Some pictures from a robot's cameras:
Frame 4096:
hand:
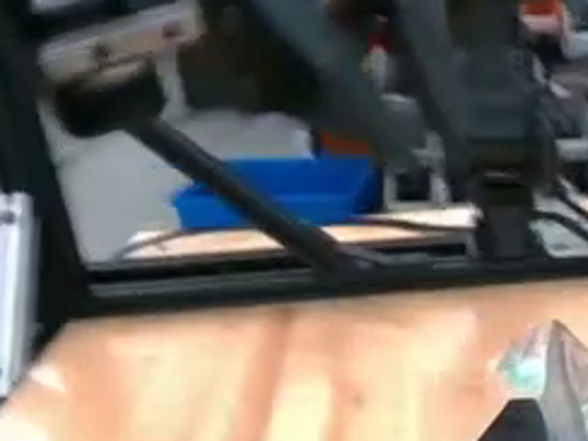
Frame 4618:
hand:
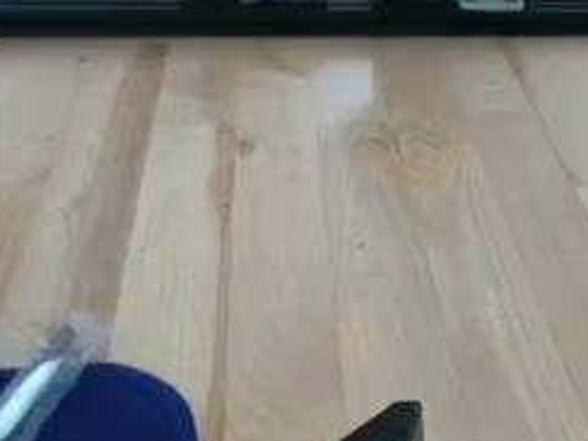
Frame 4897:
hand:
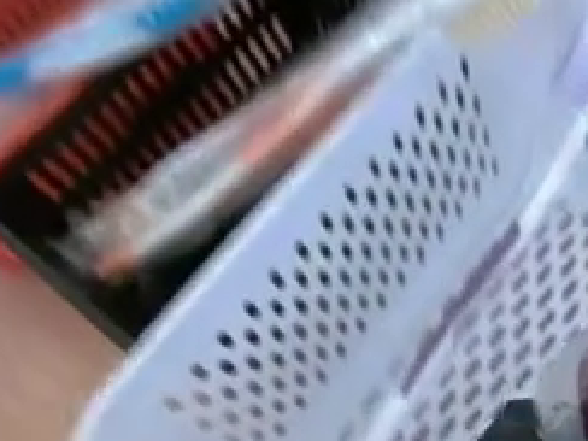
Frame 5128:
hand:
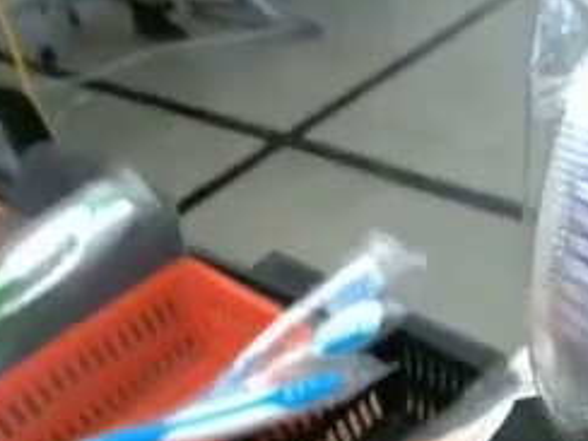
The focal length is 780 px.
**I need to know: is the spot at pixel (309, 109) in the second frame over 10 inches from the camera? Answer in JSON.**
{"estimate": true}

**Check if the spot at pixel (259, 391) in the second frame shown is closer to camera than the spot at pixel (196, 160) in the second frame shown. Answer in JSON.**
{"estimate": true}

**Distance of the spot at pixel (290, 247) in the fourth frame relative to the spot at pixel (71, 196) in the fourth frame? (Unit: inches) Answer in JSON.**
{"estimate_in": 61.3}

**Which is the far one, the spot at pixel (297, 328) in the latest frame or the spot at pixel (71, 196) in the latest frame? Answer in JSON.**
{"estimate": "spot at pixel (71, 196) in the latest frame"}

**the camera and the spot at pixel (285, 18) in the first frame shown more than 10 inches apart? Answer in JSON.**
{"estimate": false}

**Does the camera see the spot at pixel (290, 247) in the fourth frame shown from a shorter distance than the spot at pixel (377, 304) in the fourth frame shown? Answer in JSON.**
{"estimate": false}

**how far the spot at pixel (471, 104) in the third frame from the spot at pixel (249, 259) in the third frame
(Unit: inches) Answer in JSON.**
{"estimate_in": 3.6}

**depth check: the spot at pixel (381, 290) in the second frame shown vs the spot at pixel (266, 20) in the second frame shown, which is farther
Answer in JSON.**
{"estimate": "spot at pixel (266, 20) in the second frame shown"}

